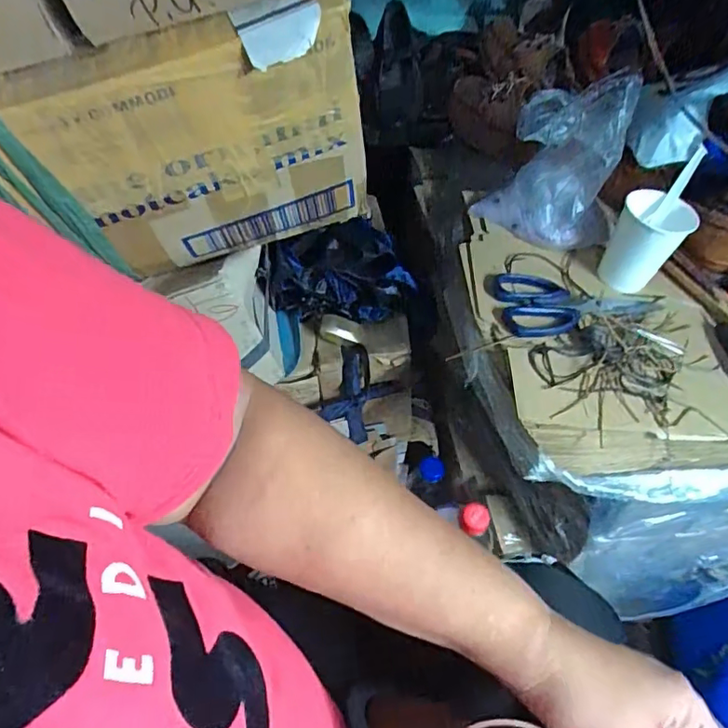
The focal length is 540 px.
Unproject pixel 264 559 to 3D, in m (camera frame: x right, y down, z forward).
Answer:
(-0.052, 0.103, 0.284)

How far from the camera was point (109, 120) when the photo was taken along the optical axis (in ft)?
1.162

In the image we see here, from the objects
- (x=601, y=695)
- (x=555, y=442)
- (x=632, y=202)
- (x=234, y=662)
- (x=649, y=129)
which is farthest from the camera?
(x=649, y=129)

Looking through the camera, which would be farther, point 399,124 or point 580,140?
point 399,124

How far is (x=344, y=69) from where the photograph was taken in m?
0.382

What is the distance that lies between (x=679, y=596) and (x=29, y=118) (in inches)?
28.63

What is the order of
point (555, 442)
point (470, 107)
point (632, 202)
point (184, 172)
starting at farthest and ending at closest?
point (470, 107)
point (632, 202)
point (555, 442)
point (184, 172)

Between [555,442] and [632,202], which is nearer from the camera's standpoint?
[555,442]

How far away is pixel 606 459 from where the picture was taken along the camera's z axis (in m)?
0.471

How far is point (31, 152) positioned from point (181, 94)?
109mm

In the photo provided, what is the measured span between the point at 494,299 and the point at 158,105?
1.120 ft

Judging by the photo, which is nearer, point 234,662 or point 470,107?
point 234,662

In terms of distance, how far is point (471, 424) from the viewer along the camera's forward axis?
2.261 ft

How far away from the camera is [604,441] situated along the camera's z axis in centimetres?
46.3

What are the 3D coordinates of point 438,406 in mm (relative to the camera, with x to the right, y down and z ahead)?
(103, 58, 739)

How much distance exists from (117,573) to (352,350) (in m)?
0.469

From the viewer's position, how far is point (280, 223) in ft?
1.629

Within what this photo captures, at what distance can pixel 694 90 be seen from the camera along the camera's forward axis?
59.1cm

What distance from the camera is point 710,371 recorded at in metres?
0.510

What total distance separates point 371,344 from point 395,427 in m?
0.135

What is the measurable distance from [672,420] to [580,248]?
0.768 feet

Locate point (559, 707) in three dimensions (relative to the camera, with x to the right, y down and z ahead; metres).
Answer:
(0.093, 0.162, 0.254)

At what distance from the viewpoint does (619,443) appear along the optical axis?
18.33 inches
